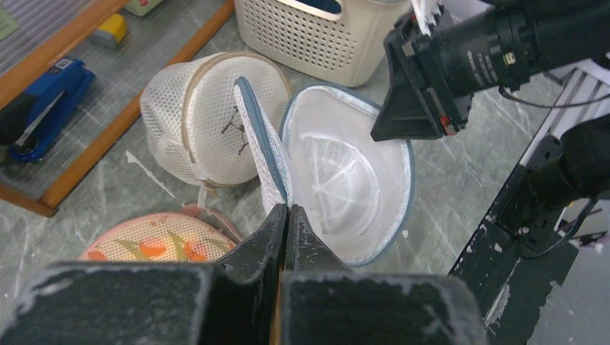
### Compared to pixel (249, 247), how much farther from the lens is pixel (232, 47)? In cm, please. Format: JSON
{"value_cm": 42.7}

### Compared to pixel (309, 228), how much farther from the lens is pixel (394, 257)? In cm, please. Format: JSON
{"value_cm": 29.3}

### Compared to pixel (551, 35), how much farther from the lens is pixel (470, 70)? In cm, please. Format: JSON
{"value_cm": 3.3}

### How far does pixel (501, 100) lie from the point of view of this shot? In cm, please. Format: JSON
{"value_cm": 52.8}

